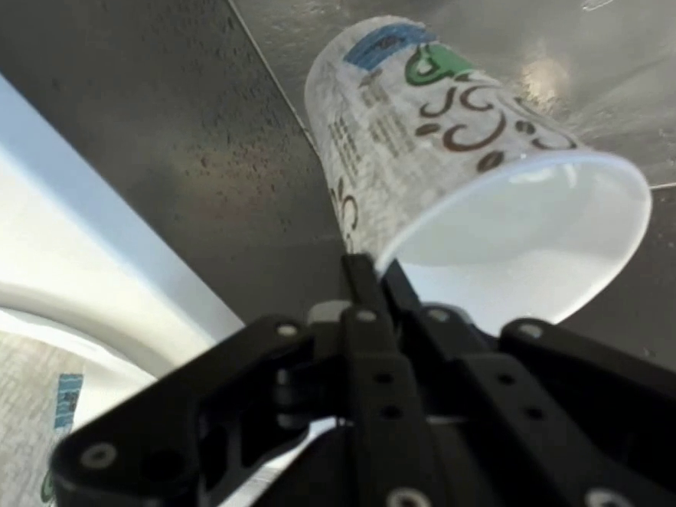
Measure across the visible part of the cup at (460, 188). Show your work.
Physical span ≈ 13.0 cm
Opposite edges: (305, 85), (606, 285)
Span in the image = √((606 − 305)² + (285 − 85)²) = 361 px
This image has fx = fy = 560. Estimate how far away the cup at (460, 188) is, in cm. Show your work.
Distance = focal length × physical span ÷ span in the image = 560 × 13.0 ÷ 361 = 20.2 cm
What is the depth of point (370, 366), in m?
0.10
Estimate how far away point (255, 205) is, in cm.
27.5
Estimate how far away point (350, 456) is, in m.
0.09
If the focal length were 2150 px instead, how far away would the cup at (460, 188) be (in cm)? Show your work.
Distance = focal length × physical span ÷ span in the image = 2150 × 13.0 ÷ 361 = 77.4 cm
